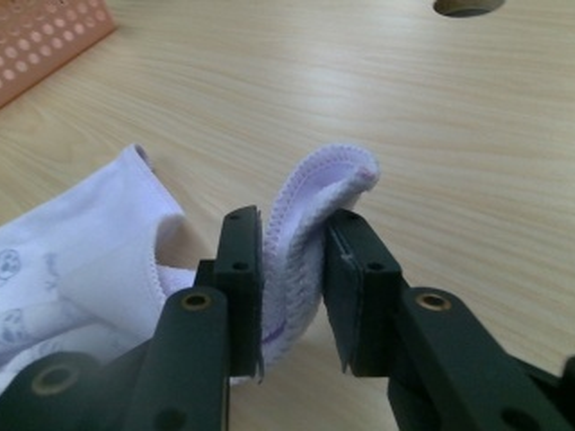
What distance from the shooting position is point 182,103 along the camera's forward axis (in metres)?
0.304

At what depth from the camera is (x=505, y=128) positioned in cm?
21.9

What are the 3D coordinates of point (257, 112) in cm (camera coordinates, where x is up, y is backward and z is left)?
(7.3, -27.5, 2.2)

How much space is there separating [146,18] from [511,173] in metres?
0.423

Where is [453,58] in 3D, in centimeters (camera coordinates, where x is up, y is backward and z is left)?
(10.5, -26.8, -11.0)

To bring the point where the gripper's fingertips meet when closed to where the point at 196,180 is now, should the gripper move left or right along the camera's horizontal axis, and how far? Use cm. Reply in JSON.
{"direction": "left", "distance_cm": 5.7}

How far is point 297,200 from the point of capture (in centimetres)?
10.9

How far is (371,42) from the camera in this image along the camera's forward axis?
0.991 feet

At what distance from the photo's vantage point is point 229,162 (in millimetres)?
247

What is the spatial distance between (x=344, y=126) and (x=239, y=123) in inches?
2.89

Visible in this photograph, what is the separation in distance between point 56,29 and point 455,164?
0.412 meters

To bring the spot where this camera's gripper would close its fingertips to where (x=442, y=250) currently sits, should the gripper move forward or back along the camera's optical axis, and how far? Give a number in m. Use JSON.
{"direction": "forward", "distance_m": 0.067}

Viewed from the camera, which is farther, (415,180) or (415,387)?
(415,180)

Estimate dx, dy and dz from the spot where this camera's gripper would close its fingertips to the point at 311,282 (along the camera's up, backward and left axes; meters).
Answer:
(-0.011, 0.011, -0.006)

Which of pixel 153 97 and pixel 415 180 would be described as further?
pixel 153 97

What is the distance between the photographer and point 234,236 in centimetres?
9.0

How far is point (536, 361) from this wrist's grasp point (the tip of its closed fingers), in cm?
10.4

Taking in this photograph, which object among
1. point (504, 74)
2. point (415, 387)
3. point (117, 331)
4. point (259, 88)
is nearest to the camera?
point (415, 387)

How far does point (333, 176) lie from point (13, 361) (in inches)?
7.13

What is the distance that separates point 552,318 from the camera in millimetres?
153

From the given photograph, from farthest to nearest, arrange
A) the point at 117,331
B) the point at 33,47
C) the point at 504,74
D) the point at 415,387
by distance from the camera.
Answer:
the point at 33,47
the point at 504,74
the point at 117,331
the point at 415,387

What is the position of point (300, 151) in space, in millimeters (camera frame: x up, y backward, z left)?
(39, -240, -8)

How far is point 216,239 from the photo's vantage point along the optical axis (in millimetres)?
208

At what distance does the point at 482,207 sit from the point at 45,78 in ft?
1.419

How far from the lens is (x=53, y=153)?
0.298 metres

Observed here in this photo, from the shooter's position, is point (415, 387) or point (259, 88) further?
point (259, 88)

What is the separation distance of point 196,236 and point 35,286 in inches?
3.71
